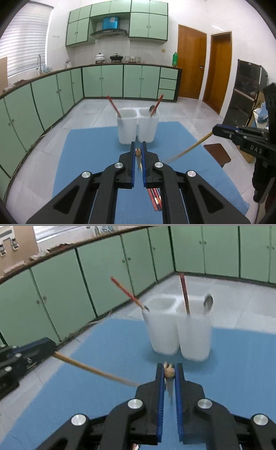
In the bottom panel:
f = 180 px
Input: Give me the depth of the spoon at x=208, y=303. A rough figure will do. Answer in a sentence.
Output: Relative to the camera, the spoon at x=208, y=303 sits at a depth of 34 centimeters.
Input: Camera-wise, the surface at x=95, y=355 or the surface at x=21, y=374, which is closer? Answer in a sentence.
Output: Between the surface at x=95, y=355 and the surface at x=21, y=374, the one that comes first in depth is the surface at x=21, y=374.
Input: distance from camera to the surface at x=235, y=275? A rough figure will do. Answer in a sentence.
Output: The surface at x=235, y=275 is at a depth of 182 centimeters.
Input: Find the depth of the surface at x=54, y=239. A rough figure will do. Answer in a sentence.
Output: As far as I can tell, the surface at x=54, y=239 is 160 centimeters from the camera.
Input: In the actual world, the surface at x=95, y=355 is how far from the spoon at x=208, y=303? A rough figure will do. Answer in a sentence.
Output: The distance separating the surface at x=95, y=355 and the spoon at x=208, y=303 is roughly 32 centimeters.
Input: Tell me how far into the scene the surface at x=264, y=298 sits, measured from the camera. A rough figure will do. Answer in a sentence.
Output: The depth of the surface at x=264, y=298 is 141 centimeters.
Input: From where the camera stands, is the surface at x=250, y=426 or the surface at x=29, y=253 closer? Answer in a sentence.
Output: In this photo, of the surface at x=250, y=426 and the surface at x=29, y=253, the one closer to the camera is the surface at x=250, y=426.
